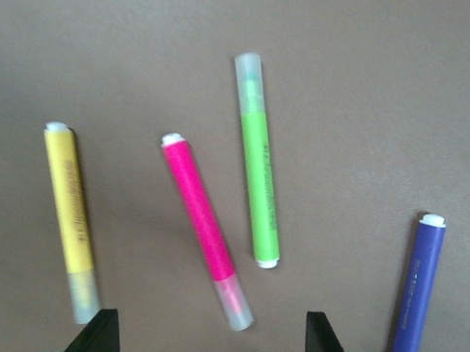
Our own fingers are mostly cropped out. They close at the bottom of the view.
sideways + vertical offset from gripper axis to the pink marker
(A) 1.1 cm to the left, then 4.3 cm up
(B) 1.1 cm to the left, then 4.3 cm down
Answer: A
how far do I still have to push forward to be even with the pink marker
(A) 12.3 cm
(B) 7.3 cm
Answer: B
